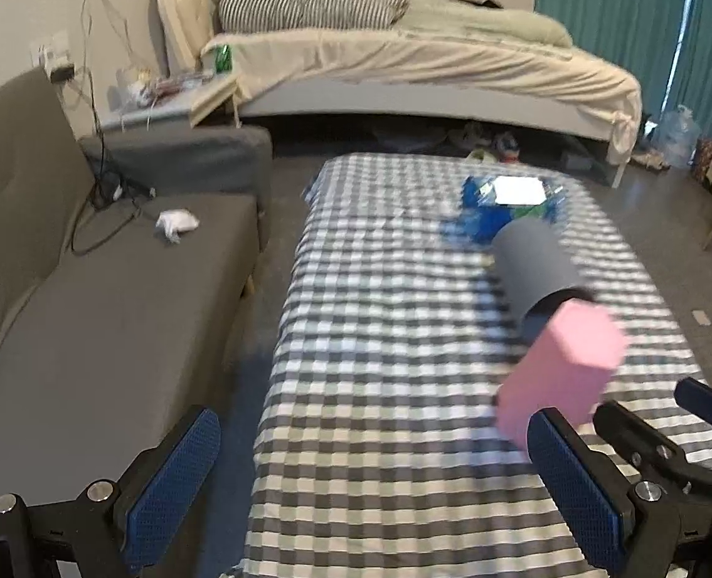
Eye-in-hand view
Between point x=251, y=322 and point x=356, y=241, which is nearer the lens?
Pretty sure it's point x=356, y=241.
Camera-to-point x=501, y=429 range (meters)?
About 0.244 m from the camera.
What distance separates point x=251, y=322 from point x=344, y=492 (meters)?
approx 0.770 m
Length of the straight line joining point x=356, y=241 and point x=327, y=363 (meters)?
That's roughly 0.153 m.
Are the camera and point x=327, y=363 separated by more than 0.2 m? Write 1 for yes and 0 for no.
1
What is the distance between the camera and point x=178, y=96 (meters)?
Its depth is about 1.051 m.
How far is point x=578, y=179 from me, looking through this camera (meters)?
That's 1.636 m.
